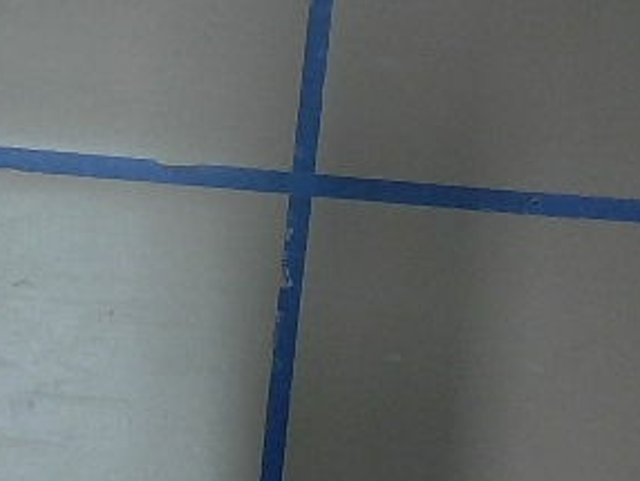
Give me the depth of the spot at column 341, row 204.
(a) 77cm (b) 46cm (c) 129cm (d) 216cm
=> b
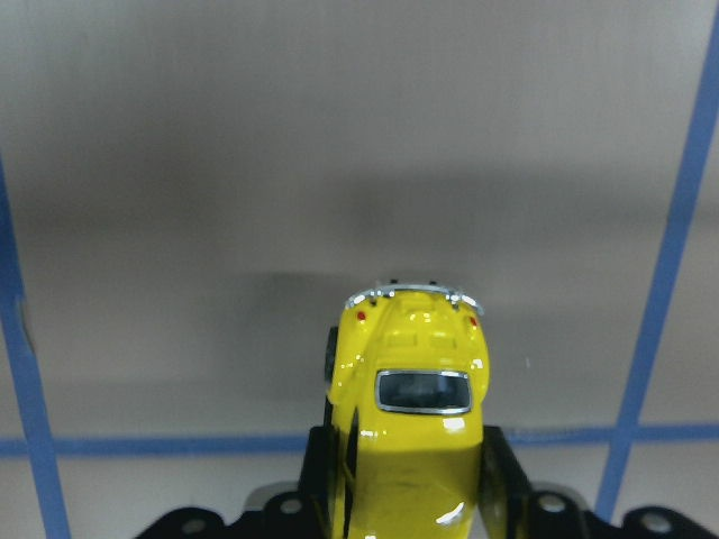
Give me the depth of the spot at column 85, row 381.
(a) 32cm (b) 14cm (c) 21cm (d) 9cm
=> c
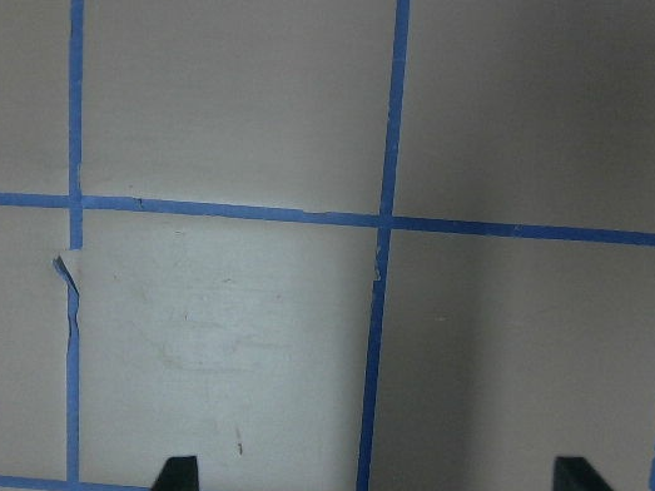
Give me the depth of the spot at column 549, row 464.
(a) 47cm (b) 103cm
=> a
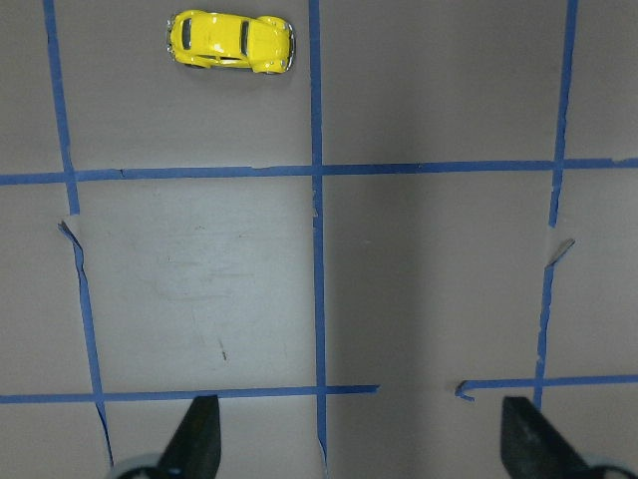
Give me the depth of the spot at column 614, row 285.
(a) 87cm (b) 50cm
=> b
